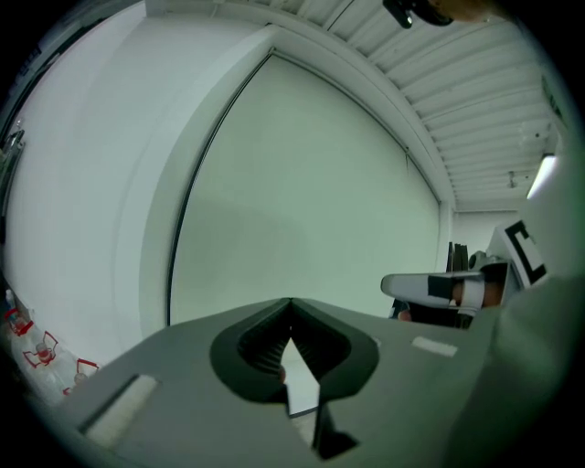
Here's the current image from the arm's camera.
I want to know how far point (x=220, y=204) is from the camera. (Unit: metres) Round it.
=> 0.50 metres
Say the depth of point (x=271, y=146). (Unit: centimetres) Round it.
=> 57 centimetres
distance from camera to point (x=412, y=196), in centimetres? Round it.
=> 115 centimetres
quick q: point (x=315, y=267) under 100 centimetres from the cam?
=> yes
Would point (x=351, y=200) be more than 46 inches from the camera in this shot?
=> no
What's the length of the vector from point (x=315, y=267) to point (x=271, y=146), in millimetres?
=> 622 millimetres
